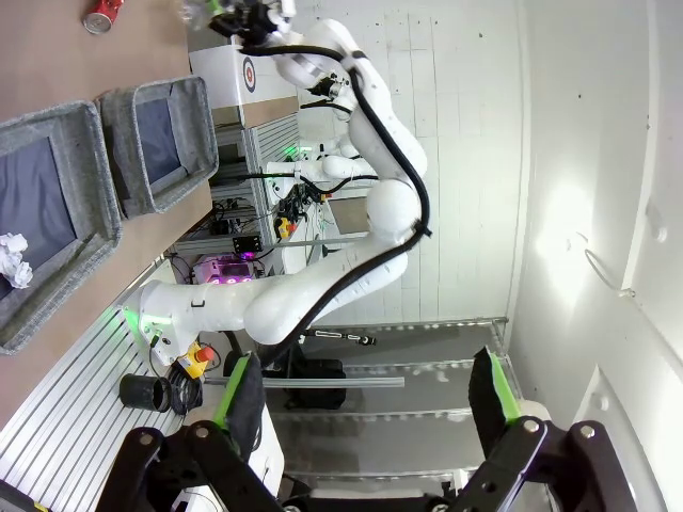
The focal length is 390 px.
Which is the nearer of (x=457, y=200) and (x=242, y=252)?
(x=242, y=252)

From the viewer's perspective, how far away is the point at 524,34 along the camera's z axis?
2.68 metres

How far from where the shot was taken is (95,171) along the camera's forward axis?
45.9 centimetres

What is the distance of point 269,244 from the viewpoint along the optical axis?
6.306 ft

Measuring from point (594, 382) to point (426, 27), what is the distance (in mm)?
2974

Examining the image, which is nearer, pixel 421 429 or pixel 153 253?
pixel 153 253

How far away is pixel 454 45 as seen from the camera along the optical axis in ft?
9.27

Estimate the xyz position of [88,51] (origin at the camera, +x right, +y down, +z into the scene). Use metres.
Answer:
(-0.419, -0.341, 0.460)

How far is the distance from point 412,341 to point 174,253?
2.80 metres

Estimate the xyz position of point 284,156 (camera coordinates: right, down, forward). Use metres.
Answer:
(-0.373, -0.636, 2.250)

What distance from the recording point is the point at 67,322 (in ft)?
1.49

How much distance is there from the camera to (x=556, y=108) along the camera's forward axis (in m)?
2.46

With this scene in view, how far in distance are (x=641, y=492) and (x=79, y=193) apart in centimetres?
249.5

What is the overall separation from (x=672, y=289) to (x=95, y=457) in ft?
7.02

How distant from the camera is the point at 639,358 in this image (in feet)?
5.10

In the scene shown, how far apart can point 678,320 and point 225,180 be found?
7.526 ft

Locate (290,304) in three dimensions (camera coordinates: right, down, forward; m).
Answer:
(-0.110, 0.084, 0.759)

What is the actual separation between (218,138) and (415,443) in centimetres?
269.6

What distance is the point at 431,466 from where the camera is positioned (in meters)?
2.70

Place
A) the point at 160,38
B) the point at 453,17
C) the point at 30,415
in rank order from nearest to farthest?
the point at 30,415 < the point at 160,38 < the point at 453,17

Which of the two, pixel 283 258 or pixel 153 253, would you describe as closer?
pixel 153 253

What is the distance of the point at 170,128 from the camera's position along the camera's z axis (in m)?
0.73

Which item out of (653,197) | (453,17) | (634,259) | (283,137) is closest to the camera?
(653,197)
